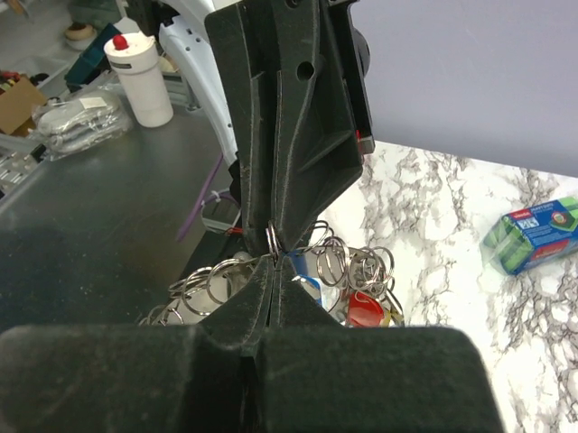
- how far away is point [448, 415] from the camera in this shot
- ~2.8 centimeters.
- Taking 85 centimeters as the threshold, is point [16, 250] beyond it from the camera?
- No.
- What's nearer the camera in this picture, point [504, 101] or point [304, 44]?
- Point [304, 44].
- Need depth of point [265, 170] from the camera.
- ~16.5 centimeters.
- What's the as-the-crow-flies distance from point [16, 250] to point [551, 43]?
- ~88.3 centimeters.
